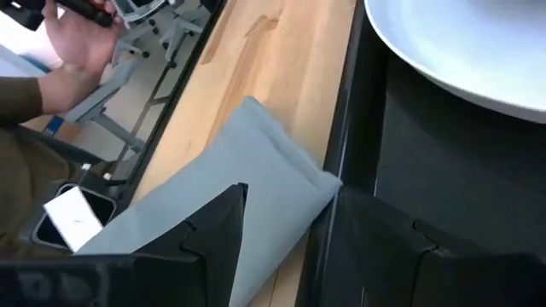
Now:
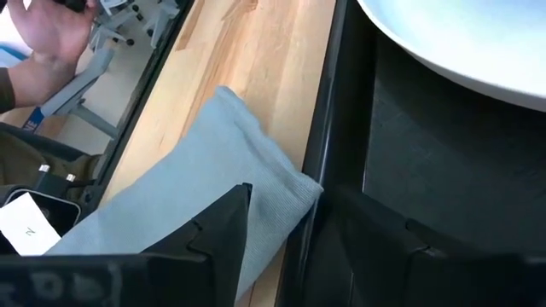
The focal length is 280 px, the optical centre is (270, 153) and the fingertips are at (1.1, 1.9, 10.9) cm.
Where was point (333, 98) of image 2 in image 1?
[349, 107]
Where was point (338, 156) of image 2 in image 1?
[355, 157]
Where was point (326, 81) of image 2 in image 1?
[343, 93]
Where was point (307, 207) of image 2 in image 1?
[328, 198]
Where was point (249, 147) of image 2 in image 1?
[275, 149]
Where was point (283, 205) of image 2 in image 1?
[305, 197]
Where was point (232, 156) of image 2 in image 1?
[260, 156]
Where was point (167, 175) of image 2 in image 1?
[197, 175]
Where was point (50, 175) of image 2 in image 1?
[91, 173]
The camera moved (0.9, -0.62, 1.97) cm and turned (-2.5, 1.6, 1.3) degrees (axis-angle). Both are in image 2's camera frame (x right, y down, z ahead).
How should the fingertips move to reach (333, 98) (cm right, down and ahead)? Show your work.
In image 1: (349, 107)
Lens distortion: small
Without the rotation = (349, 107) rotated by (2.5, -1.6, -1.3) degrees = (340, 93)
Parallax in x = 340 - 333 = 7 px, too small to triangulate
Depth: about 13.4 cm
Right of the camera = (x - centre x) * depth / focal length = (333 - 270) * 13.4 / 280 = 3.0 cm
Down from the camera = (y - centre y) * depth / focal length = (98 - 153) * 13.4 / 280 = -2.6 cm
From the fingertips = (right, down, depth) - fingertips = (3.0, -2.6, 13.4) - (1.1, 1.9, 10.9) = (1.9, -4.5, 2.5) cm
Would closing now pinch that exact spot? no
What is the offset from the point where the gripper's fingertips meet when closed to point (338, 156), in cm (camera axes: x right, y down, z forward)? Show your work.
In image 1: (355, 157)
Lens distortion: small
Without the rotation = (355, 157) rotated by (2.5, -1.6, -1.3) degrees = (346, 143)
Parallax in y = 143 - 156 = -13 px
Pixels from centre = 143 - 153 = -10 px
Depth = (focal length * move down - pixels from centre * move ahead) / parallax = (280 * (-0.62) - (-10) * 1.97) / (-13) = (-173.6 - (-19.7)) / (-13) = -153.9 / (-13) = 11.8 cm
Right of the camera = (x - centre x) * depth / focal length = (338 - 270) * 11.8 / 280 = 2.9 cm
Down from the camera = (y - centre y) * depth / focal length = (156 - 153) * 11.8 / 280 = 0.1 cm
From the fingertips = (right, down, depth) - fingertips = (2.9, 0.1, 11.8) - (1.1, 1.9, 10.9) = (1.8, -1.8, 0.9) cm
Would closing now pinch that exact spot? maybe
